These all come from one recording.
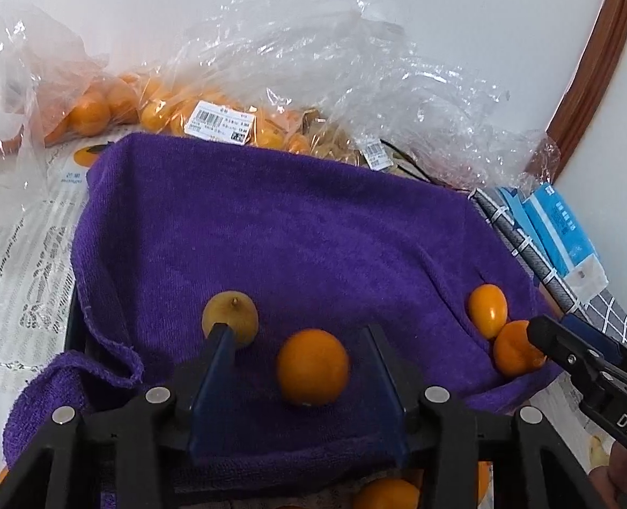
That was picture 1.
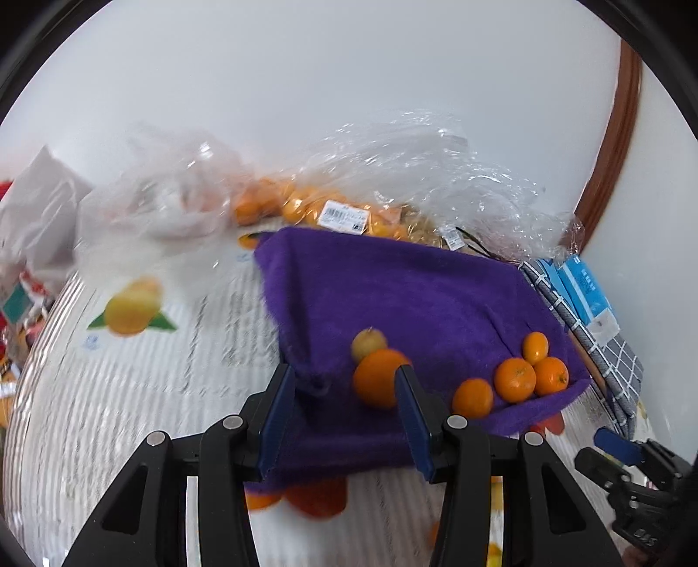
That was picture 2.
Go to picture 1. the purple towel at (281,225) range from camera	230 millimetres
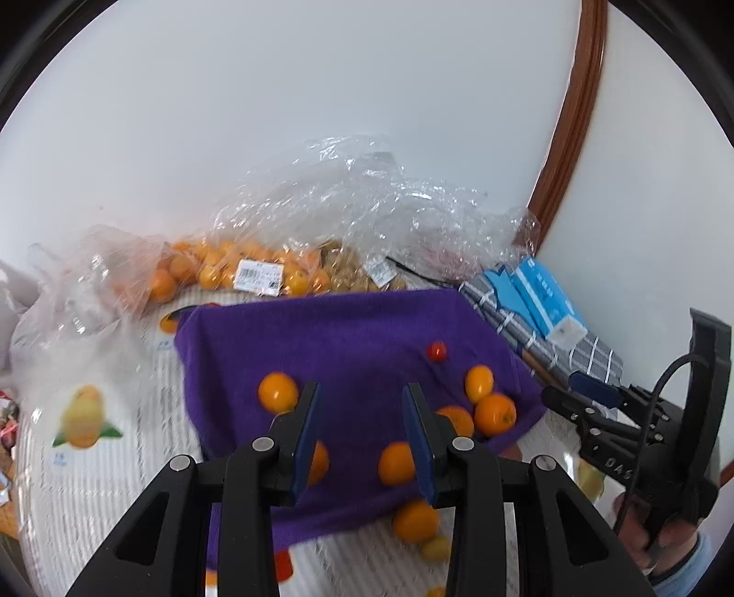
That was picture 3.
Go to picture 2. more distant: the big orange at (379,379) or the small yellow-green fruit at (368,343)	the small yellow-green fruit
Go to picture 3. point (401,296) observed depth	334 millimetres
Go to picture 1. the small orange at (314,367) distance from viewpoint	120 millimetres
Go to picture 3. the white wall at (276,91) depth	260 millimetres
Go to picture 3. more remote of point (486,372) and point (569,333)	point (569,333)
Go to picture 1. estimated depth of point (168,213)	192 millimetres
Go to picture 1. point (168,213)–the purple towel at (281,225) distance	79 millimetres
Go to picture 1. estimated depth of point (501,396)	145 millimetres
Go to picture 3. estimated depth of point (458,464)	71 millimetres
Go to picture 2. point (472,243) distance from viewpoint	357 millimetres
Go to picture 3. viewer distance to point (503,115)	392 millimetres
